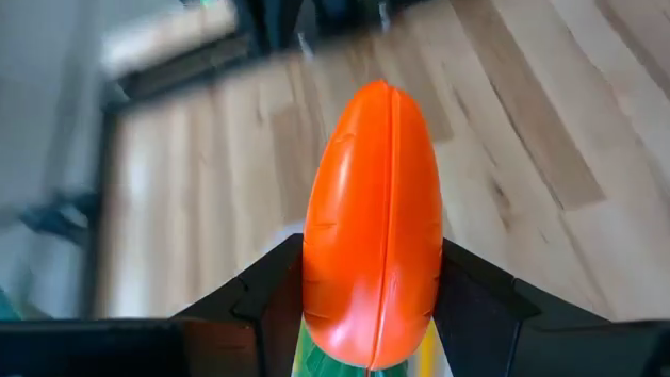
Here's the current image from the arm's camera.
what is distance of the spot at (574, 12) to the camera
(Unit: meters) About 0.371 metres.
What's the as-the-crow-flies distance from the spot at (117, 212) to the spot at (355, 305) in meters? About 0.480 metres.
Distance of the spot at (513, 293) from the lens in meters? About 0.068 metres.
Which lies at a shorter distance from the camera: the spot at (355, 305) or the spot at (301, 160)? The spot at (355, 305).
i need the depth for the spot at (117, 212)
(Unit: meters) About 0.462 metres.
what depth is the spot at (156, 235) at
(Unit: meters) About 0.428 metres.
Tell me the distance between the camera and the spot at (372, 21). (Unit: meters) About 0.452 metres.
